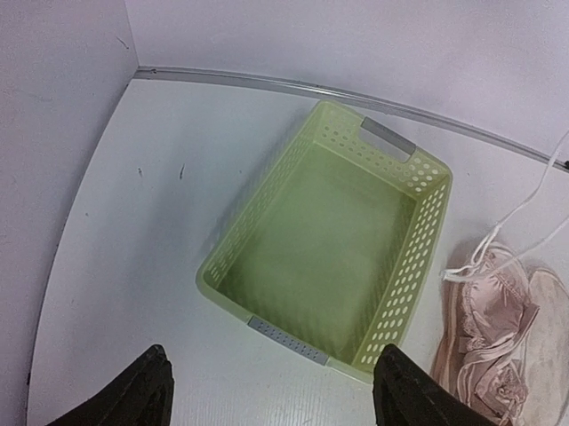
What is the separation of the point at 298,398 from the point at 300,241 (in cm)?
19.2

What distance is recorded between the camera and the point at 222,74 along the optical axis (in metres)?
0.524

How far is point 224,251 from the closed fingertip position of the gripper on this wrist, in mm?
218

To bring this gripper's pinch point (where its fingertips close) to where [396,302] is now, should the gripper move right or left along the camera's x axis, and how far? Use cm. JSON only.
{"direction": "right", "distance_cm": 13.8}

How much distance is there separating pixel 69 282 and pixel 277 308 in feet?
0.880

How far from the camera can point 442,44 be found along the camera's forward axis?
415 millimetres

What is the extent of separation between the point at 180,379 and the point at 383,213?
0.342 meters

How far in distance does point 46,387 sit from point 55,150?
306 millimetres

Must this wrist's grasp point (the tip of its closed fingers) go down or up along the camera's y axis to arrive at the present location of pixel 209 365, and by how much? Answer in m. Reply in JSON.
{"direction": "down", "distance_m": 0.124}

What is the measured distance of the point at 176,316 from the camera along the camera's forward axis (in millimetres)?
325

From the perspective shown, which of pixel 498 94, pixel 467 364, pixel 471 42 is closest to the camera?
pixel 467 364

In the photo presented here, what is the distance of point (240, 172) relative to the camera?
0.418 m

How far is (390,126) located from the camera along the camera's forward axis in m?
0.499

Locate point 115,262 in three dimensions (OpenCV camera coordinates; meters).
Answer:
(-0.203, 0.068, 0.341)

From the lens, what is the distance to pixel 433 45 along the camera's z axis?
16.58 inches

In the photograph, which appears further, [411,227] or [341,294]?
[411,227]

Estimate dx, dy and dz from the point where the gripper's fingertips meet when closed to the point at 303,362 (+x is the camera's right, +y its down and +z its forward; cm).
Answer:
(3.1, 12.5, 22.5)

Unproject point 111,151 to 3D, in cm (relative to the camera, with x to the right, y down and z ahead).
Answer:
(-25.1, -8.6, 40.9)

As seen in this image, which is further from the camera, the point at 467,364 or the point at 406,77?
the point at 406,77

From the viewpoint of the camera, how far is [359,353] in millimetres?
324

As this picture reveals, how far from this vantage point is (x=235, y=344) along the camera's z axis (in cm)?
31.9

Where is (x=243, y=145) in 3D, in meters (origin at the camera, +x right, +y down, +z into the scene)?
(-0.050, -0.091, 0.438)

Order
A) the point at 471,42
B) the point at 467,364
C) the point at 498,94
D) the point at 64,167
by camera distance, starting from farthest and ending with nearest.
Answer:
the point at 498,94 > the point at 471,42 > the point at 64,167 > the point at 467,364

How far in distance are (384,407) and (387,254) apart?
12.85 inches

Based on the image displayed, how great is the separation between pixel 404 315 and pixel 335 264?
4.54 inches

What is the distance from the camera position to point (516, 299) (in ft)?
1.137
